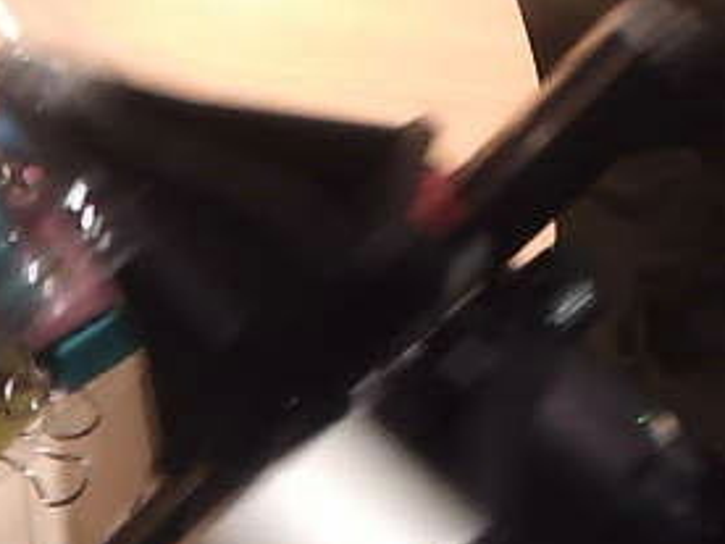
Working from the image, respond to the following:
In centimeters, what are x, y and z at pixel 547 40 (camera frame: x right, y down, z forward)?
(13.1, -16.4, 85.3)

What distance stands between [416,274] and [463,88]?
0.369 metres

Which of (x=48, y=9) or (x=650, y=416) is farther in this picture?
(x=48, y=9)

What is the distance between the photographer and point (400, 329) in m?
0.204

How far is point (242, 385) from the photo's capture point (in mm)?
215

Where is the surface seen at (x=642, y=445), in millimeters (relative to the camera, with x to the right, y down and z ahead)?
(52, 32, 230)

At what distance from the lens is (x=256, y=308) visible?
8.25 inches

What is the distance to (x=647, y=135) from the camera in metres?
0.200

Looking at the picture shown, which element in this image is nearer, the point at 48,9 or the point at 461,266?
the point at 461,266

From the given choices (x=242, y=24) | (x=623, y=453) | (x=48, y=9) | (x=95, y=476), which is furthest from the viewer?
(x=242, y=24)

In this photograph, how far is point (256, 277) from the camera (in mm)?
209

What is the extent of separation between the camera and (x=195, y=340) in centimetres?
21.7

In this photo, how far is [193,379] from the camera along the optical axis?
0.721 feet

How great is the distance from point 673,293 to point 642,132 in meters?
0.628

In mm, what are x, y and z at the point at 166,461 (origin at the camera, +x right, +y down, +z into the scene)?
(-37, 36, 227)

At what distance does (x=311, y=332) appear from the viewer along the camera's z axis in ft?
0.675

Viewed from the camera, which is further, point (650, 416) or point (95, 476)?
point (95, 476)

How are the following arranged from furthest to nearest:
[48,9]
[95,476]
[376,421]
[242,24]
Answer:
1. [242,24]
2. [48,9]
3. [95,476]
4. [376,421]

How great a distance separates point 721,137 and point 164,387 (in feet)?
2.162

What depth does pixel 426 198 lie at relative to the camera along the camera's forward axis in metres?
0.216

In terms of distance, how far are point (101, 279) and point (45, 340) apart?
0.051 feet

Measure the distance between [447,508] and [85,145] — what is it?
92 millimetres

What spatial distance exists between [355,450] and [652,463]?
7.2 centimetres
